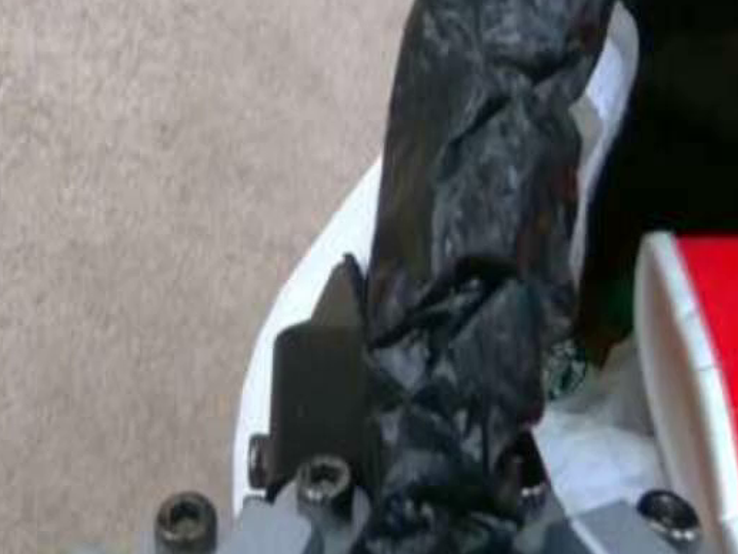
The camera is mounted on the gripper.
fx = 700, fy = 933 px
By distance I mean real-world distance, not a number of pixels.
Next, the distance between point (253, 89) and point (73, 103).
164 mm
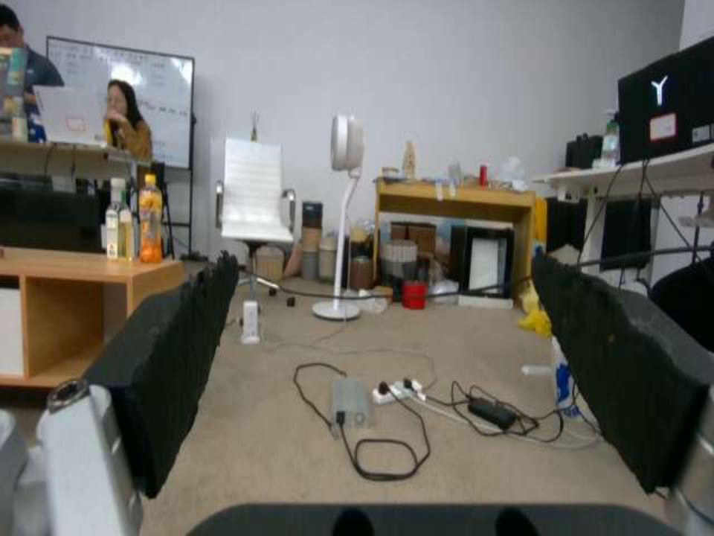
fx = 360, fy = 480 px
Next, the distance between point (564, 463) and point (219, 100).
4079 mm
